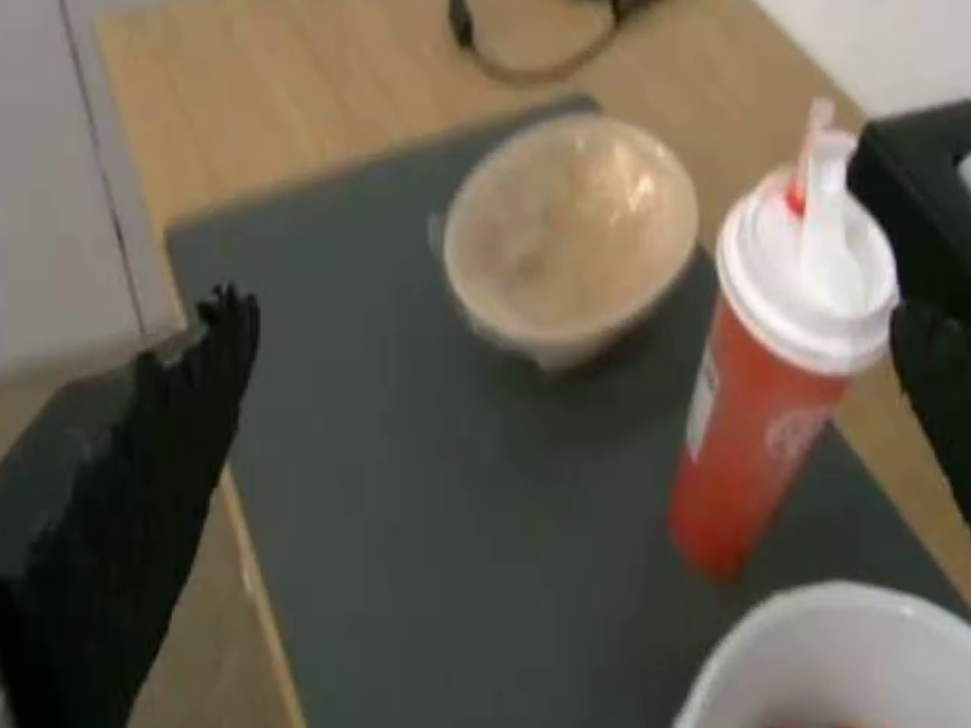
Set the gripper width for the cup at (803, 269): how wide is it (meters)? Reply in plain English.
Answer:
The true width of the cup at (803, 269) is 0.075 meters.
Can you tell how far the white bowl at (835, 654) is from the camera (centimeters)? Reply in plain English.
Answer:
The distance between the lens and the white bowl at (835, 654) is 40.4 centimeters.
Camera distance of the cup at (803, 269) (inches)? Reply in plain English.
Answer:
The z-distance from the camera to the cup at (803, 269) is 14.3 inches.
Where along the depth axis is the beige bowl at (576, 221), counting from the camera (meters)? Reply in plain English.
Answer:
The distance from the camera to the beige bowl at (576, 221) is 0.608 meters.
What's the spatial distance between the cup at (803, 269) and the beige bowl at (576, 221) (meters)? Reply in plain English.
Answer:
The vector from the cup at (803, 269) to the beige bowl at (576, 221) has a length of 0.264 meters.
